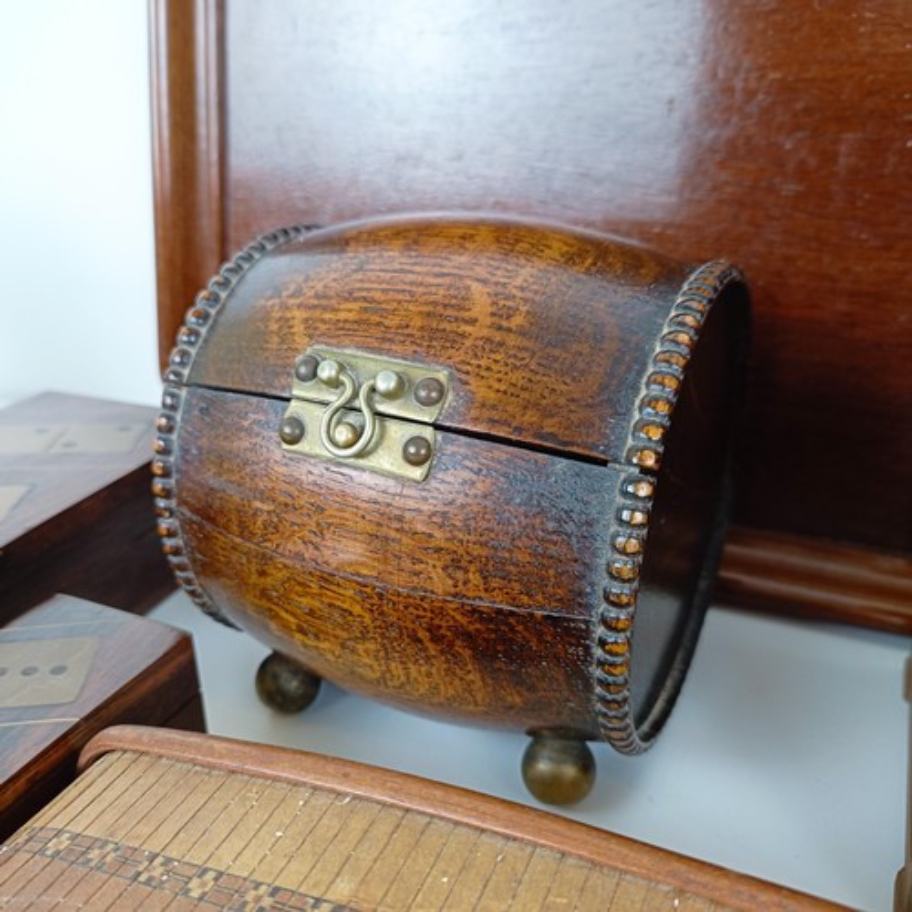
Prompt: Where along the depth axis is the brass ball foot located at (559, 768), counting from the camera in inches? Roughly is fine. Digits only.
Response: 16

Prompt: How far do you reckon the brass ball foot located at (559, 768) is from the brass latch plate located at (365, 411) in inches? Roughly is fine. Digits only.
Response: 4

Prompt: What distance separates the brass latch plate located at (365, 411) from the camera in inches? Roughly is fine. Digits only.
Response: 14

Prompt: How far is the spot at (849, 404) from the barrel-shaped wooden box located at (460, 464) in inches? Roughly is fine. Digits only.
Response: 7

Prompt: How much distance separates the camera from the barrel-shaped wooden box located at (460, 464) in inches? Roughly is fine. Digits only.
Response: 14

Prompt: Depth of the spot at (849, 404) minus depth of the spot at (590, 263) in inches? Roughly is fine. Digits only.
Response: 4

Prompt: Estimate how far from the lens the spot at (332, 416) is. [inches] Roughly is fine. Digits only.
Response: 14

